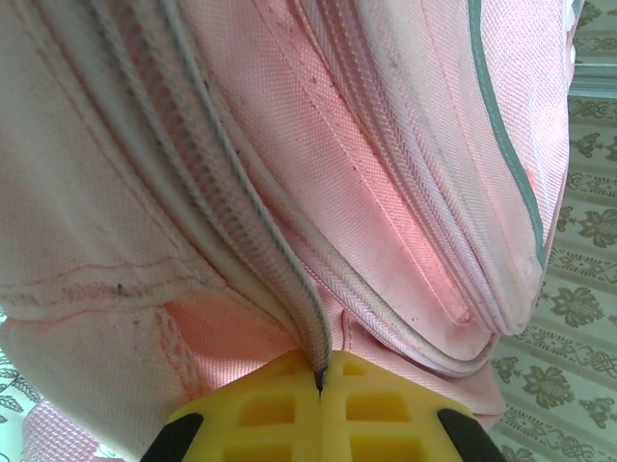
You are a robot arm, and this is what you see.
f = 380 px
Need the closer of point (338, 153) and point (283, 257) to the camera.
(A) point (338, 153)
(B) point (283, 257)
B

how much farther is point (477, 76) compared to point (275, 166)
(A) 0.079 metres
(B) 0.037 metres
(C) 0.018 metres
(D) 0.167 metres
B

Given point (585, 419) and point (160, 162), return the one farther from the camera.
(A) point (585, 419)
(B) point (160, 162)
A

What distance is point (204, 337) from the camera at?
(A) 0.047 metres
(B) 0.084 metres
B

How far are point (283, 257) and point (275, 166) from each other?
0.022 metres

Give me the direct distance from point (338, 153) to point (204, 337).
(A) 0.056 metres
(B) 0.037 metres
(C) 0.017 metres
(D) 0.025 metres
A

